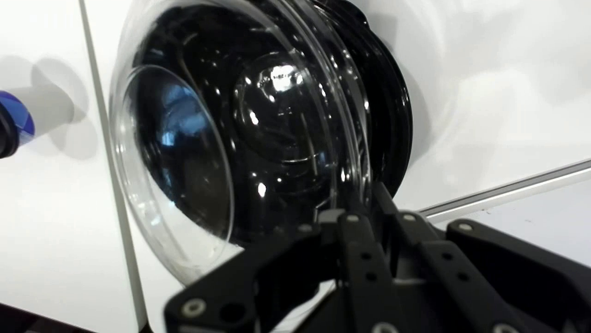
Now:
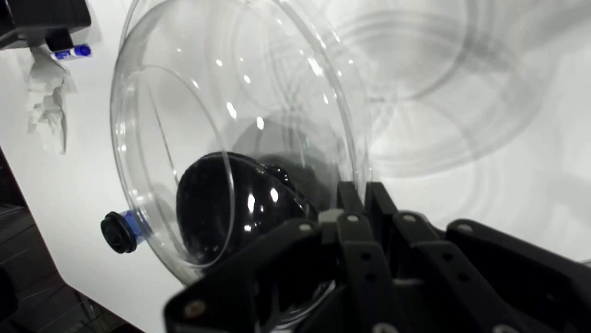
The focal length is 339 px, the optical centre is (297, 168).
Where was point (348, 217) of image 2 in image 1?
on the gripper
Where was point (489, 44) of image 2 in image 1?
out of view
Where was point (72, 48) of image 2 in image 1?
out of view
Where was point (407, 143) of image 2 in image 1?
[487, 15]
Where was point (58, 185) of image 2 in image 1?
out of view
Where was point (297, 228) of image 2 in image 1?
on the gripper
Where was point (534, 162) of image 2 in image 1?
out of view
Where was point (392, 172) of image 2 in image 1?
[453, 54]
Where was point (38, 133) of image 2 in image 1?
out of view
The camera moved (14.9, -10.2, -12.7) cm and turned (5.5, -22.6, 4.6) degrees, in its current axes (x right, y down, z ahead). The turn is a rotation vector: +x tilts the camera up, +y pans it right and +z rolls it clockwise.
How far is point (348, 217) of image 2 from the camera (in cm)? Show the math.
Same point in image 1: it moves with the camera, so can't triangulate
Depth: about 12.8 cm
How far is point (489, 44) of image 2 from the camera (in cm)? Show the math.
Same point in image 1: out of view, so can't triangulate
Depth: about 28.2 cm
